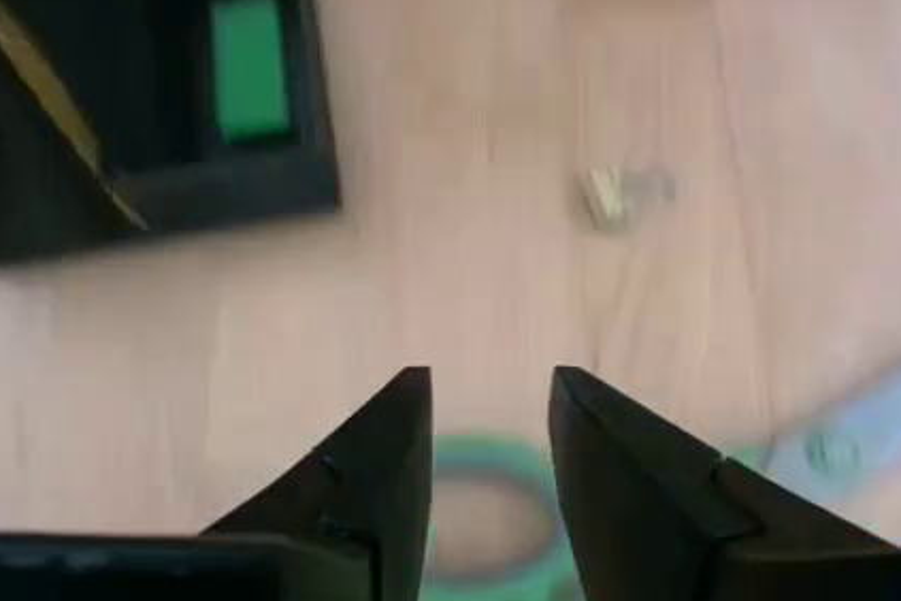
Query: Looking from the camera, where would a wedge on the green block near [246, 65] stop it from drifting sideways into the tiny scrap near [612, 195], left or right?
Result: Right
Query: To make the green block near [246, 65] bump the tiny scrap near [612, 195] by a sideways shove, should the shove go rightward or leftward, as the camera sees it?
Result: Rightward
